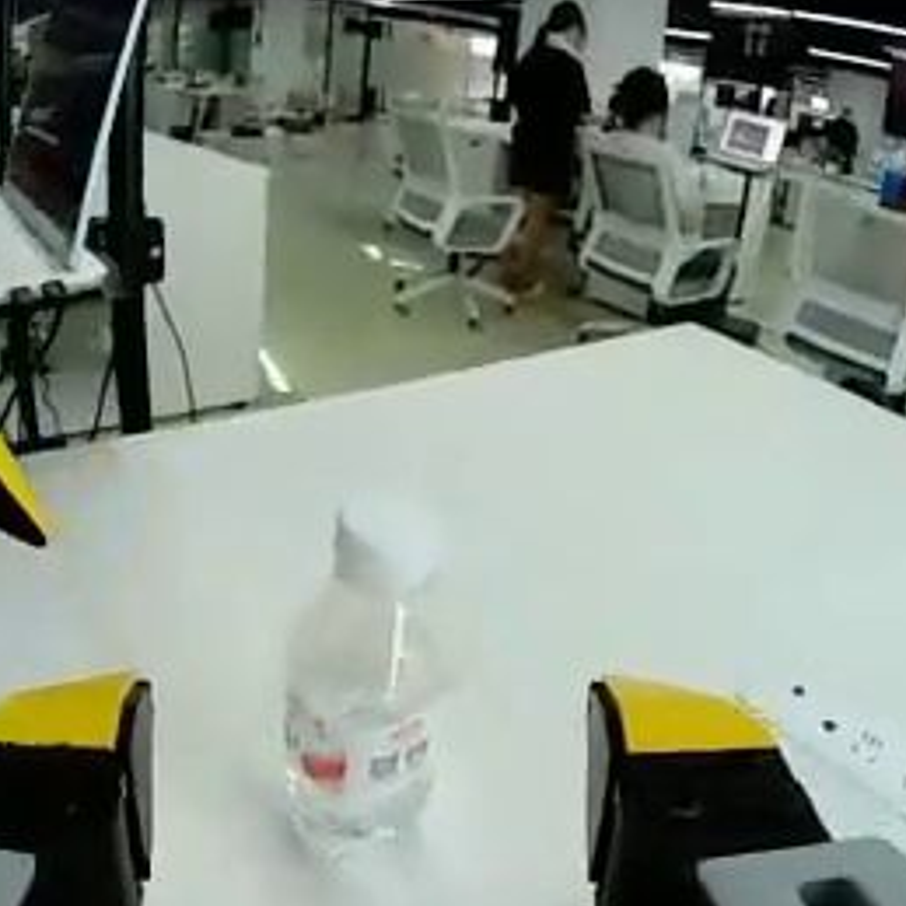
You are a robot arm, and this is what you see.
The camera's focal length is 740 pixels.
Which lies at the greater depth: the bottle cap or the monitor at (85, 54)? monitor
Can you tell how far the power strip is from the camera? In inches, please. A rough figure will do. 12
distance the bottle cap at (390, 536) and the monitor at (85, 54)
In inches, please. A rough figure will do. 20
